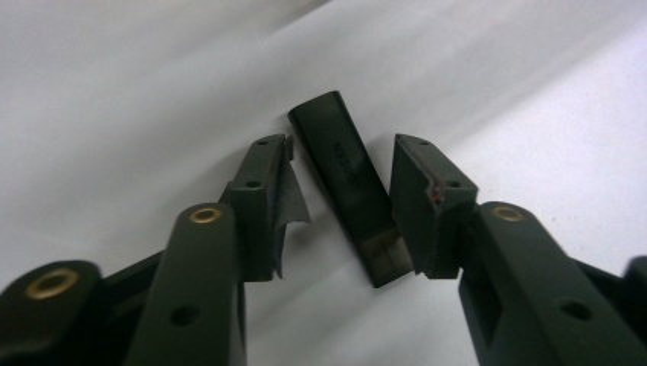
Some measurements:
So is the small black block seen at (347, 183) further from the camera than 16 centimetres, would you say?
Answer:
No
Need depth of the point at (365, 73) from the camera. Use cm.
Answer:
Roughly 11.5 centimetres from the viewpoint.
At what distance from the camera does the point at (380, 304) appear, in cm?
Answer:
I'd say 10.6 centimetres.
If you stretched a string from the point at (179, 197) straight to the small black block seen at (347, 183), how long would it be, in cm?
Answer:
That's roughly 5.4 centimetres.
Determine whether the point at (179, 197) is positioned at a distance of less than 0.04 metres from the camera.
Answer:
No
